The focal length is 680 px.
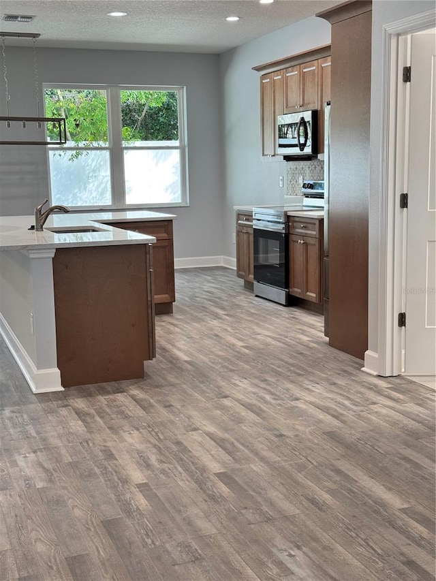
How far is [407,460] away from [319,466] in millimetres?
397

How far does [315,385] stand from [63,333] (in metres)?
1.55

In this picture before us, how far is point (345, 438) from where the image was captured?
3.24 metres

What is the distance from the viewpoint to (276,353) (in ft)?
16.0

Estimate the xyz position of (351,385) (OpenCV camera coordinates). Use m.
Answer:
(0.80, 0.57, 4.09)

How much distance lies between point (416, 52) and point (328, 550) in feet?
9.44

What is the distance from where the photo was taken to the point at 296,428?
11.2 feet

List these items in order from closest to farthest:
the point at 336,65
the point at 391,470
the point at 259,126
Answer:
the point at 391,470 → the point at 336,65 → the point at 259,126

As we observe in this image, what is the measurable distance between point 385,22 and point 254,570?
3118 millimetres

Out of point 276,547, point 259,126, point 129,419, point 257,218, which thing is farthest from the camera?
point 259,126

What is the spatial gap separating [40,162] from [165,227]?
3.02 metres

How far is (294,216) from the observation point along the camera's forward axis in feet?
20.4

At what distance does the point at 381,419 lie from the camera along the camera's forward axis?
11.4 ft

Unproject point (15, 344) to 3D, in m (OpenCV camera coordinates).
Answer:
(-1.47, 0.39, 4.95)

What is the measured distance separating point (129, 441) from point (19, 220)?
3279mm

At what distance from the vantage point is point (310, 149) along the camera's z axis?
6.38 meters

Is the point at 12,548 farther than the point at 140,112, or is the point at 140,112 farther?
the point at 140,112

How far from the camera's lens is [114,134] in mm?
8805

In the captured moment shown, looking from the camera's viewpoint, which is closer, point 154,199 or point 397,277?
point 397,277

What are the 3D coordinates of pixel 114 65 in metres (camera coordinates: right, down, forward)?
(-1.32, -2.86, 8.64)

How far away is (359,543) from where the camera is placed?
7.57 ft

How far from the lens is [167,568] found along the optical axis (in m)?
2.18
